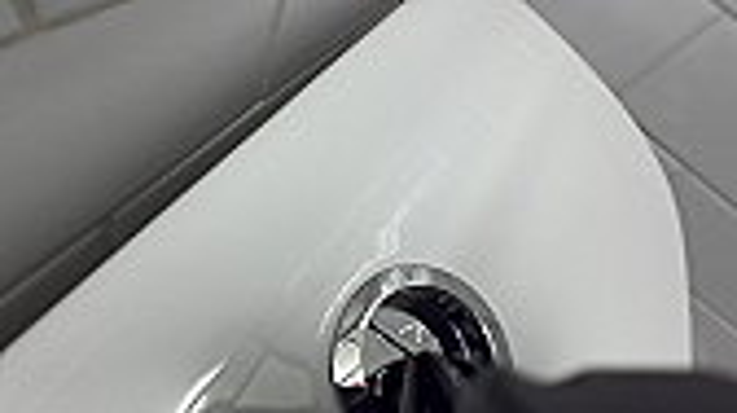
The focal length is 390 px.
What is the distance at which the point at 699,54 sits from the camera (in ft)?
0.851

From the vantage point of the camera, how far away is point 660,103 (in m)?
0.286

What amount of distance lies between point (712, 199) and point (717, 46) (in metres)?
0.119

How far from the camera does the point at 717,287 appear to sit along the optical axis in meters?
0.343

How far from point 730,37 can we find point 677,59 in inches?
1.08

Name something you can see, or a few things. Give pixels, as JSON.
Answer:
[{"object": "flush button", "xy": [414, 331]}]

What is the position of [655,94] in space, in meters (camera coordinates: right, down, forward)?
(0.215, -0.091, 0.286)

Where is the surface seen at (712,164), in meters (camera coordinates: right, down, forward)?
(0.260, -0.039, 0.289)

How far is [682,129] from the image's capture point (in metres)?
0.287

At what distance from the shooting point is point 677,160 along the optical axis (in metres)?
0.302

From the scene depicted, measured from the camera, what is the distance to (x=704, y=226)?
31.7 cm

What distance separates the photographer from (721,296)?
1.133 feet

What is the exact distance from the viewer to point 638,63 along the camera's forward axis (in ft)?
0.935
